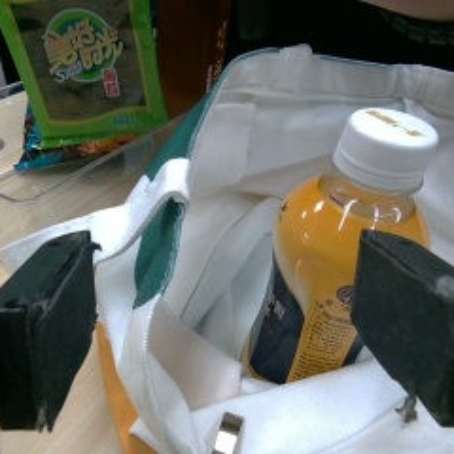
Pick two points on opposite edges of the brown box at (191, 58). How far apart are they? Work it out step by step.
True span ≈ 5.7 cm
Edge pixels: (157, 58), (222, 58)
Span in pixels = 222 − 157 = 65 px
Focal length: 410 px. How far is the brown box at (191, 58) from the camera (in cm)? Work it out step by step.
Depth = focal length × true span ÷ span in pixels = 410 × 5.7 ÷ 65 = 36.0 cm
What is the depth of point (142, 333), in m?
0.14
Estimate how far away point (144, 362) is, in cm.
13.2
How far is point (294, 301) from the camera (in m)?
0.17
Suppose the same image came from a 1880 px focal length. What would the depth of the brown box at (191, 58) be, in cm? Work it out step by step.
Depth = focal length × true span ÷ span in pixels = 1880 × 5.7 ÷ 65 = 164.9 cm
